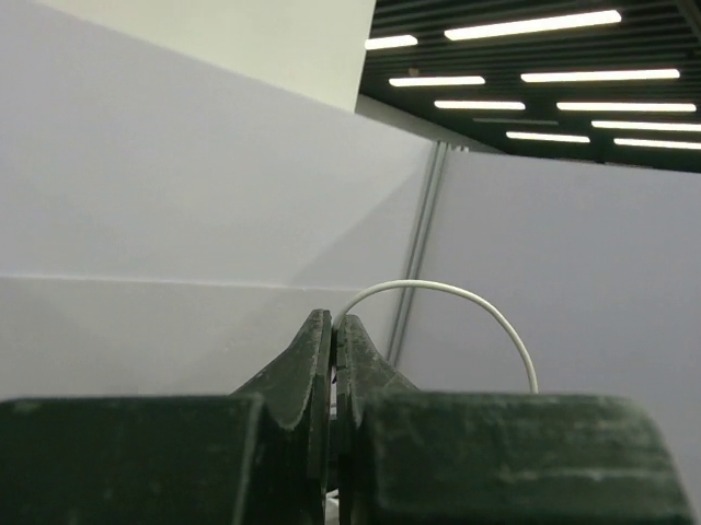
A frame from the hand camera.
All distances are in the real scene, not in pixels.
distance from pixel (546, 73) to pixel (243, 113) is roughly 352.5 cm
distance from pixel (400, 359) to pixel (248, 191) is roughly 58.9 cm
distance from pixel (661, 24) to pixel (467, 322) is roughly 260.4 cm
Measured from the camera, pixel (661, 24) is 263.2 cm away.
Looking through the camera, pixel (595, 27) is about 281.6 cm away.
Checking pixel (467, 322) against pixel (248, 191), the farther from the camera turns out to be pixel (467, 322).
